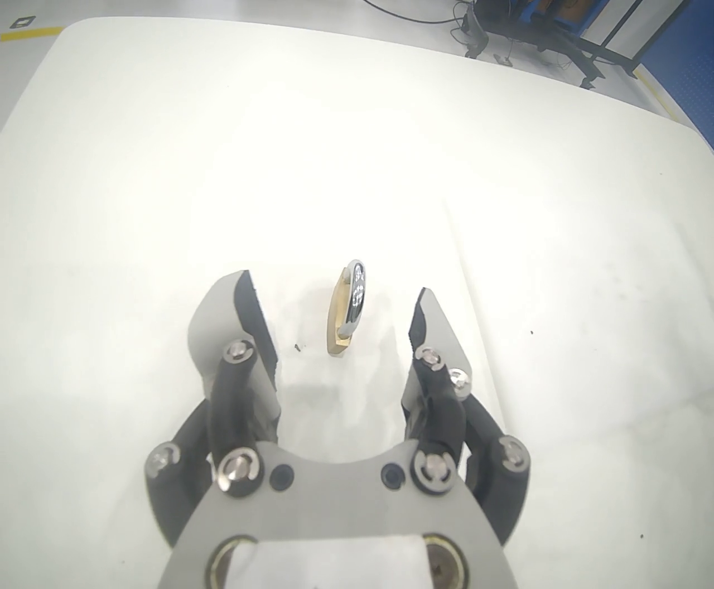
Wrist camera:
<question>depth of point <554, 186> relative to point <252, 270>, how much more
a: 0.123 meters b: 0.084 meters</question>
<answer>b</answer>
<question>Point <86, 266> vs point <499, 88>: is the first one nearer the camera?
a: Yes b: No</question>
<answer>a</answer>
<question>Next, the distance between point <614, 424> and point <396, 404>.
a: 0.054 meters b: 0.098 meters c: 0.319 meters d: 0.177 meters</question>
<answer>d</answer>
